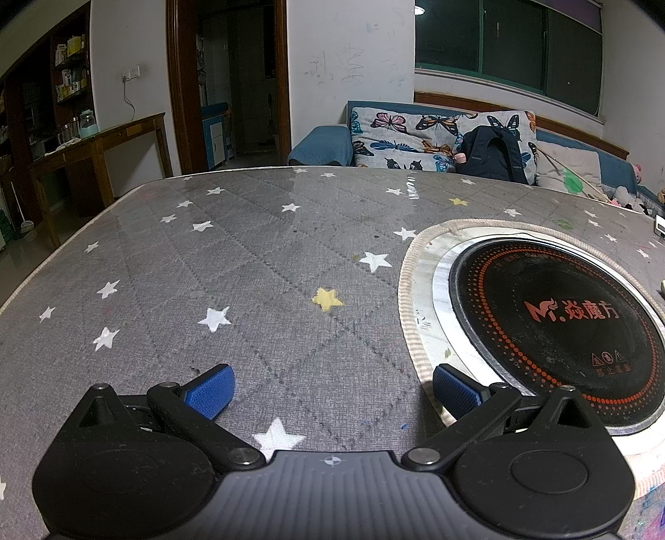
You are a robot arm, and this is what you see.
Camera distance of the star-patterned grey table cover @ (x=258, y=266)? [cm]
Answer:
24
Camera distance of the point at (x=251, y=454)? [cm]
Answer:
6
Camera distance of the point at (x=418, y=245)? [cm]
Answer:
27
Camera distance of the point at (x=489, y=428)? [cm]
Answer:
7
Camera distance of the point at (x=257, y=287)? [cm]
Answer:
22
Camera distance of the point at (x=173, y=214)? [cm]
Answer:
34
